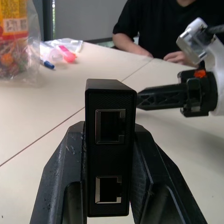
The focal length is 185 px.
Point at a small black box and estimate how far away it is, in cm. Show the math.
Position in the image: (108, 154)
Opposite edges: (86, 148), (132, 148)
Span in the image = 132 - 86 = 46 px
Physical span ≈ 1.9 cm
Depth = focal length * physical span / span in the image = 185 * 1.9 / 46 = 7.6 cm
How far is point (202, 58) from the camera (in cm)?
20.6
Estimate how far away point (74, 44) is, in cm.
64.7
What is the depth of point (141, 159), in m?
0.065
